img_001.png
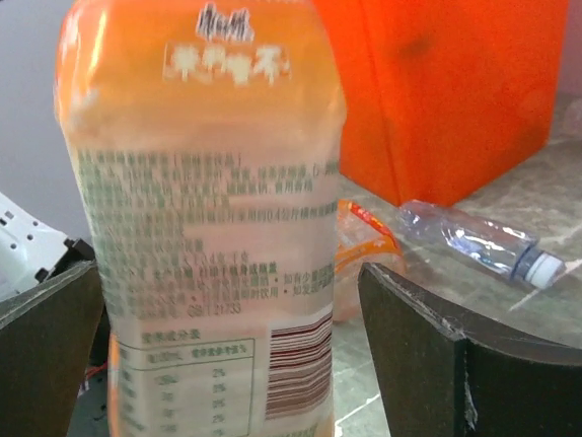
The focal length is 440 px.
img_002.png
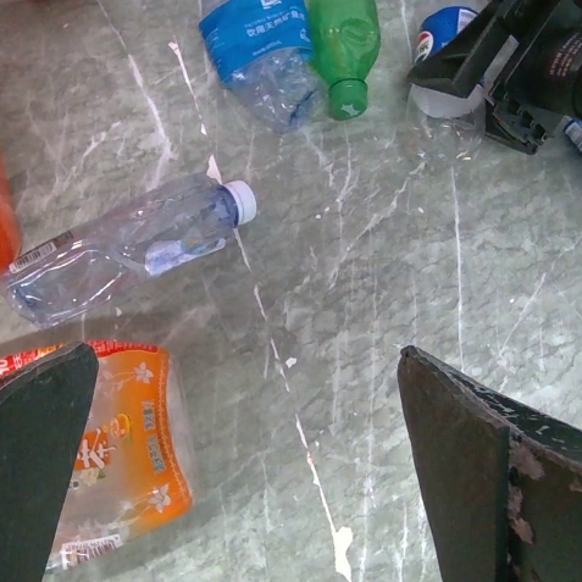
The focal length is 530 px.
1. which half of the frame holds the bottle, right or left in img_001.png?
right
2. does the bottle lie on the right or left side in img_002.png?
left
